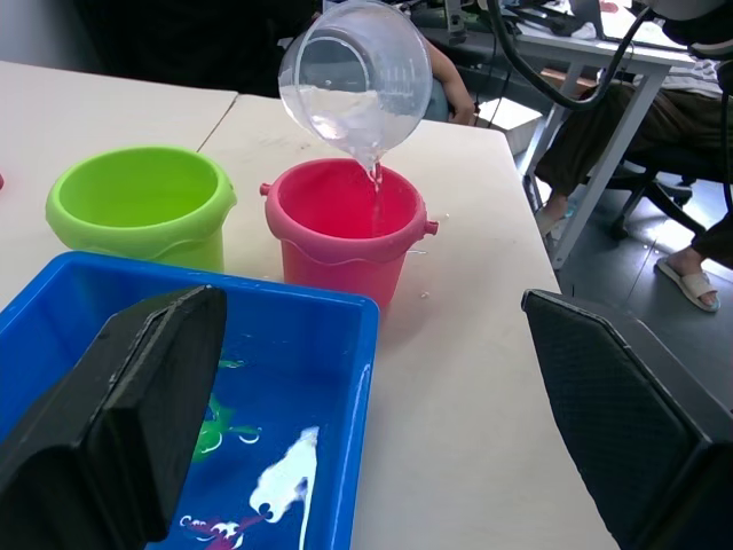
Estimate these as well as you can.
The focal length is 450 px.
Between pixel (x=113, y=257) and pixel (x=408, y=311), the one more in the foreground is pixel (x=113, y=257).
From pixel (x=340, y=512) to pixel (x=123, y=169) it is 28.8 cm.
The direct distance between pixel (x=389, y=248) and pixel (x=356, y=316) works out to 6.3 cm.
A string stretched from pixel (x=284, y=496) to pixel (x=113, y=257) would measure 17.0 cm.
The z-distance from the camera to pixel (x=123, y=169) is 33.3 cm.
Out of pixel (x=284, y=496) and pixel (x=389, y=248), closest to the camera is pixel (x=284, y=496).
